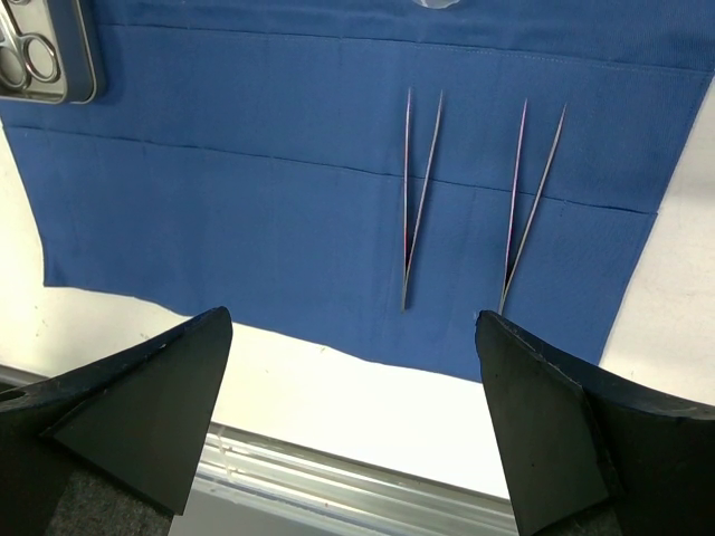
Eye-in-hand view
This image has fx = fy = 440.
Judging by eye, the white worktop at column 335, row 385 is 0.333 m from the camera.
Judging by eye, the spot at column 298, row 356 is 0.330 m from the camera.
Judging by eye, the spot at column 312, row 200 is 0.267 m from the camera.
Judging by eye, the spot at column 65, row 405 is 0.070 m from the camera.
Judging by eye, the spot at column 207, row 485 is 0.447 m from the camera.
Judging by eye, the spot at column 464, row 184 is 0.237 m from the camera.
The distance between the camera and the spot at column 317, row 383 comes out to 0.337 m.
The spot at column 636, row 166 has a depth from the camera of 0.209 m.
